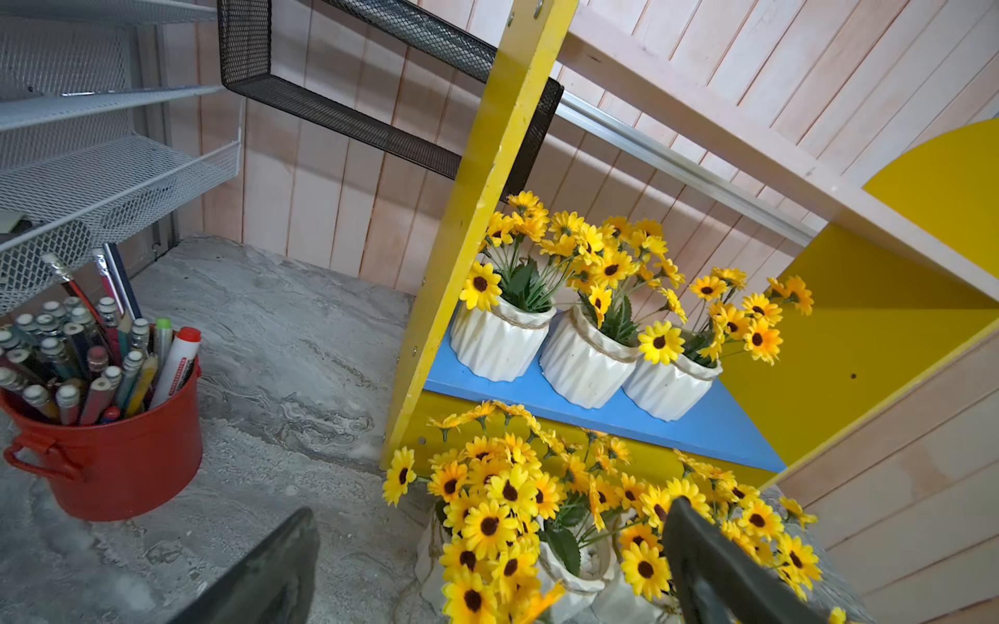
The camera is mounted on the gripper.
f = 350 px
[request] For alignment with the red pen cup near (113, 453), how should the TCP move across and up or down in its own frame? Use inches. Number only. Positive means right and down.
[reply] -10.0, 3.7
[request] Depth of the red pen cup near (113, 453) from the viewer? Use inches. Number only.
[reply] 9.3
